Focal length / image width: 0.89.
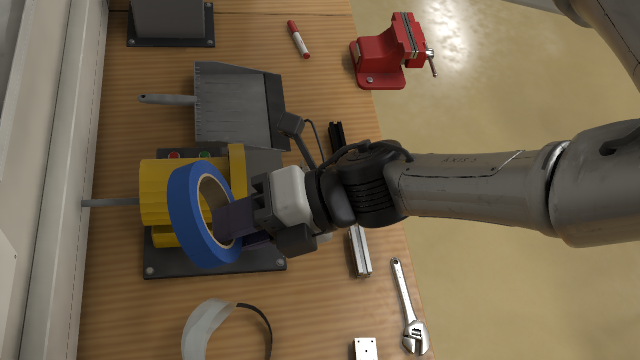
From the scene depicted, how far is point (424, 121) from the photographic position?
2.594m

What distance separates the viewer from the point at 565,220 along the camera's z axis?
0.386 meters

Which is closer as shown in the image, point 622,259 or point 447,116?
point 622,259

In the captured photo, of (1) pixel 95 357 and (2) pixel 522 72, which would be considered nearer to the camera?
(1) pixel 95 357

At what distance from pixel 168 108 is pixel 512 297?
1.493 metres

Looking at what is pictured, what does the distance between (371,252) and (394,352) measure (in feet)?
0.701

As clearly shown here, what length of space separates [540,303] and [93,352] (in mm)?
1697

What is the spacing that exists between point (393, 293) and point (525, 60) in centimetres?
214.4

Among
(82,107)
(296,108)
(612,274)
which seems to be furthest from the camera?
(612,274)

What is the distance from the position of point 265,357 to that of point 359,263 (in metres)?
0.262

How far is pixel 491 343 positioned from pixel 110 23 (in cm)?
163.0

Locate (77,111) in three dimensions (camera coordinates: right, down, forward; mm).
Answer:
(-464, -131, 1091)

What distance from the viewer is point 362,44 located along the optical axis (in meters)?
1.457

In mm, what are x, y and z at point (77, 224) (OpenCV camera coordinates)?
(-449, 82, 1057)

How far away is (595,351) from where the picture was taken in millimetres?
2090

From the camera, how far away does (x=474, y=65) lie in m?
2.846

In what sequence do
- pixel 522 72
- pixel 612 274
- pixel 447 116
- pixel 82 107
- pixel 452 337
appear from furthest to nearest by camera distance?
1. pixel 522 72
2. pixel 447 116
3. pixel 612 274
4. pixel 452 337
5. pixel 82 107

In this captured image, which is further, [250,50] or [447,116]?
[447,116]

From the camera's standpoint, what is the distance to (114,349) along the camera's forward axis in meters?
1.030

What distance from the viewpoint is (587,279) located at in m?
2.254

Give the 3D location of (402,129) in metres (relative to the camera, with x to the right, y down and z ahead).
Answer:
(0.368, -0.226, 2.549)

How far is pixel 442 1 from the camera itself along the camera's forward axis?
10.140ft

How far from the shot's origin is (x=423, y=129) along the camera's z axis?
101.04 inches
